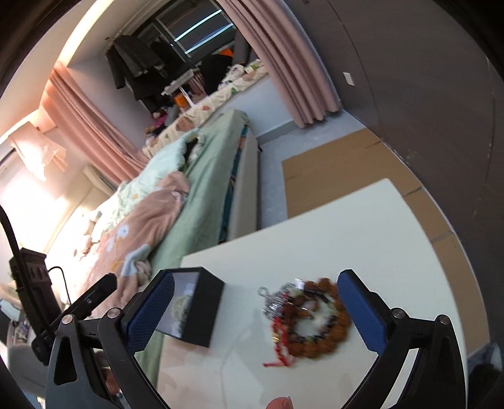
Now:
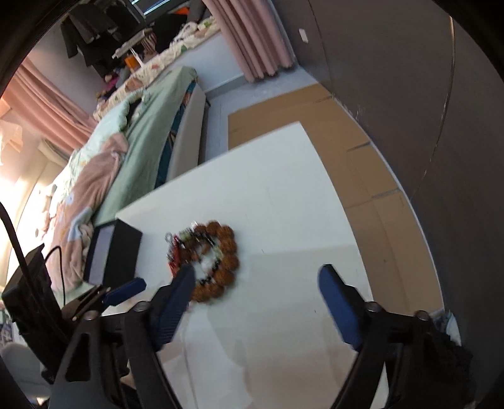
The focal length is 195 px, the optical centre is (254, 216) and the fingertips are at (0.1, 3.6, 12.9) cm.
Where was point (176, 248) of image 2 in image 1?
[286, 305]
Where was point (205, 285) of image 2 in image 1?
[317, 341]
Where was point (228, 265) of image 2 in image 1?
[346, 322]
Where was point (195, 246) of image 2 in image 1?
[305, 303]
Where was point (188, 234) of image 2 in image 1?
[300, 291]
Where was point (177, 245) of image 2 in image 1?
[287, 302]
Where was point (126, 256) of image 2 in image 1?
[207, 307]
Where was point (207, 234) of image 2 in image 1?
[320, 291]
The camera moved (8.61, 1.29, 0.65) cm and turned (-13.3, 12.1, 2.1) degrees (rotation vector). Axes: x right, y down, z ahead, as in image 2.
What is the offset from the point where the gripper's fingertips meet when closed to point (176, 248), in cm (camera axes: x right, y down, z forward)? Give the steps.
In image 1: (286, 305)
Lens distortion: too large to triangulate
Depth ≈ 21.7 cm
Right of the camera ≈ -9.3 cm
Down from the camera ≈ 3.8 cm
Offset = (right, down, depth) - fingertips = (-9.3, 3.8, 21.7) - (0.1, 3.6, 12.9) = (-9.4, 0.2, 8.8) cm
Would closing now pinch that exact spot? no
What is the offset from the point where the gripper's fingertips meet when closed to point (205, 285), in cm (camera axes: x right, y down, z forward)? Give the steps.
In image 1: (317, 341)
Lens distortion: too large to triangulate
Depth ≈ 19.7 cm
Right of the camera ≈ -5.3 cm
Down from the camera ≈ 7.4 cm
Offset = (right, down, depth) - fingertips = (-5.3, 7.4, 19.7) - (0.1, 3.6, 12.9) = (-5.4, 3.8, 6.8) cm
Would closing now pinch that exact spot? no
